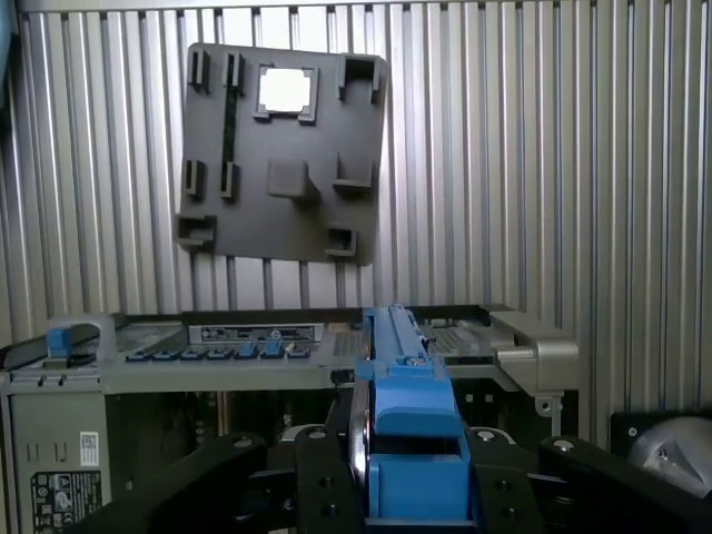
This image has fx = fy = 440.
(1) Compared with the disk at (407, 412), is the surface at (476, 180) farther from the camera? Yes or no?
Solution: yes
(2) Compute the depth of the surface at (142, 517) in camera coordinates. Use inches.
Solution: 2.9 inches
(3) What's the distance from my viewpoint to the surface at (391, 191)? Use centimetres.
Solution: 46.7 centimetres
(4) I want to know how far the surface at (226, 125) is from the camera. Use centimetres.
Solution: 43.9 centimetres
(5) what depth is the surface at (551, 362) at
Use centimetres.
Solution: 30.8 centimetres
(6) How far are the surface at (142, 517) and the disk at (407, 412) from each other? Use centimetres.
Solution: 5.4 centimetres
